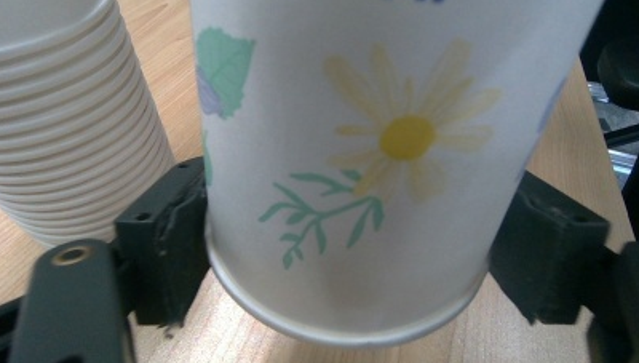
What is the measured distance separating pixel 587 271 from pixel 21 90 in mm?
144

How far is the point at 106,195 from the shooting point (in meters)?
0.136

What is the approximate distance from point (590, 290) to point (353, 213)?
5.0 cm

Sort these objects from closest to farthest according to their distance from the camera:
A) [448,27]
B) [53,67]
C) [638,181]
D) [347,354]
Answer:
[448,27] < [53,67] < [347,354] < [638,181]

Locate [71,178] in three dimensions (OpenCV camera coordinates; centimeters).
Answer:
(-8.9, -0.1, 12.3)

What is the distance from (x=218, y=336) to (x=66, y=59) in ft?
0.363

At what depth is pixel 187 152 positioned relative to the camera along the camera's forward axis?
207 millimetres

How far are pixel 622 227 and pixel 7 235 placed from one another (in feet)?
1.035

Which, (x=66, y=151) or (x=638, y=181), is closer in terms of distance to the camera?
(x=66, y=151)

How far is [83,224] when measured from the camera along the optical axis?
14.0 cm

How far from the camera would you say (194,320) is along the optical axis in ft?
0.469

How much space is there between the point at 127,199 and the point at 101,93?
48 millimetres

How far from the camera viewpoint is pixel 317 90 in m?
0.038

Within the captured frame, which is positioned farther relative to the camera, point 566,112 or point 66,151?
point 566,112

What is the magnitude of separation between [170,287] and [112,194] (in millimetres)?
93

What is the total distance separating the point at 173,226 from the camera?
0.066m

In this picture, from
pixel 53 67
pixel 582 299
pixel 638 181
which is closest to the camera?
pixel 582 299

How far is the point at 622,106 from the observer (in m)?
0.252

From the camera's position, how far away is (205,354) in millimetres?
134

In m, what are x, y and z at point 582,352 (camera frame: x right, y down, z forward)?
(0.109, 0.071, 0.141)

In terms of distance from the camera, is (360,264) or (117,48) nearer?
(360,264)

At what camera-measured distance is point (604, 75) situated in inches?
10.37

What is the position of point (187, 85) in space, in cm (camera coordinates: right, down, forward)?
(-9.6, -7.0, 25.2)
